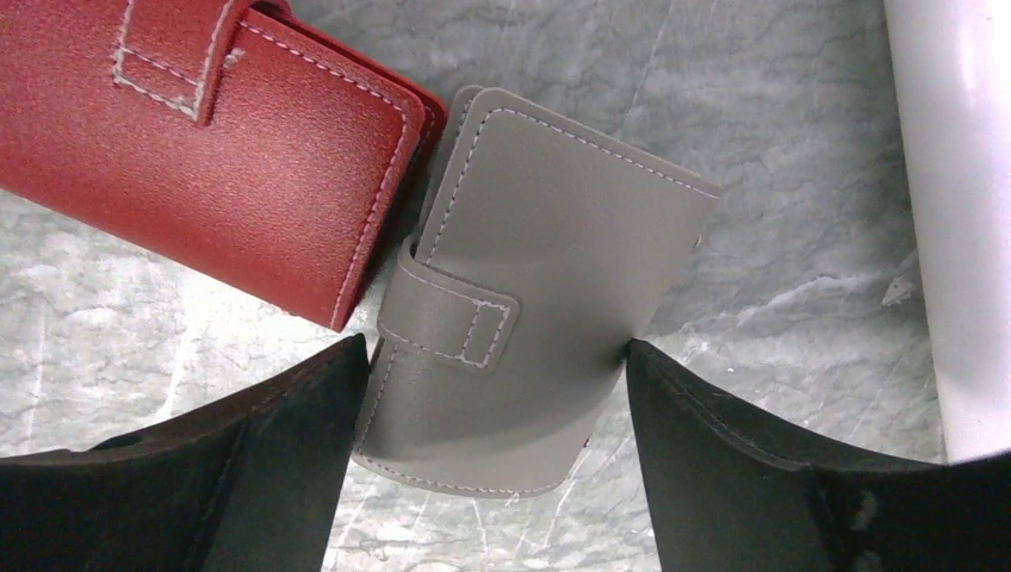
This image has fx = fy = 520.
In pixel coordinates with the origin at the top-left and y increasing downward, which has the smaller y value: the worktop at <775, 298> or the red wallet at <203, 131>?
the red wallet

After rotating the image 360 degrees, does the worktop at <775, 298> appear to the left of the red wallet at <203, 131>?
no

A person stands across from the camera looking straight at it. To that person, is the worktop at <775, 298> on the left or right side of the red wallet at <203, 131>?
left

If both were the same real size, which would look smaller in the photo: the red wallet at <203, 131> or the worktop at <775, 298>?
the worktop

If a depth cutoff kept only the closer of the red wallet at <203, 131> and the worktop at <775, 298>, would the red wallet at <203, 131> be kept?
yes

